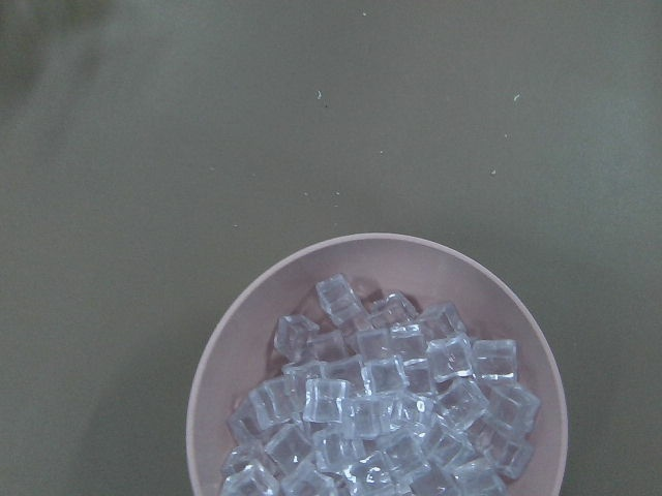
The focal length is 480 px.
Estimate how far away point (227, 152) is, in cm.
37.0
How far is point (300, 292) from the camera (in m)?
0.294
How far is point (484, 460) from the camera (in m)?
0.274
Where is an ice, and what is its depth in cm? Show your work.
Position in the image: (325, 393)
Opposite edges: (324, 421), (328, 379)
Size in pixels = √((328 - 324)² + (421 - 379)²) = 42 px
True size ≈ 2.3 cm
Depth = focal length × true size / size in pixels = 480 × 2.3 / 42 = 26.3 cm
